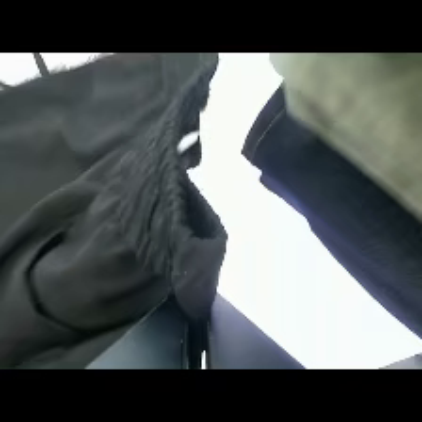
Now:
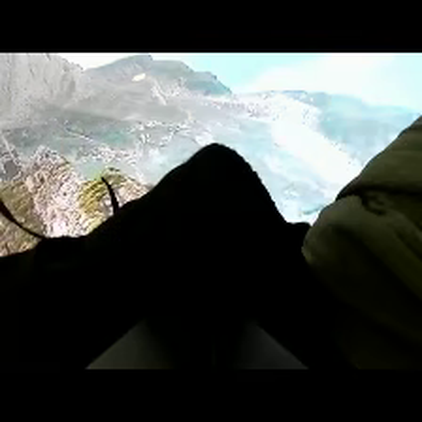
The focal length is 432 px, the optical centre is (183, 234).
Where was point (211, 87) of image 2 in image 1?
out of view
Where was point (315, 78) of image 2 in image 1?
out of view
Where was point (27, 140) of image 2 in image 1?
out of view
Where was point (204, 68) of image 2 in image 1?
out of view
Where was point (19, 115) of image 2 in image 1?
out of view
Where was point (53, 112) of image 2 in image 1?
out of view
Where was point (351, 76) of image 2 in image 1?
out of view
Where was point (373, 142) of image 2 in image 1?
out of view
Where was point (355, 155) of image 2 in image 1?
out of view
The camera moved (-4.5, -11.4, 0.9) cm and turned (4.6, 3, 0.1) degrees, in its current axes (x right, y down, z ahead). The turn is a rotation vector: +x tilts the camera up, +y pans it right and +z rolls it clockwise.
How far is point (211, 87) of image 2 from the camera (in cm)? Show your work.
In image 1: out of view, so can't triangulate
Depth by eye ≈ 50.2 cm
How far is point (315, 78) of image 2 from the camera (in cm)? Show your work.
In image 1: out of view, so can't triangulate
Depth by eye ≈ 47.7 cm
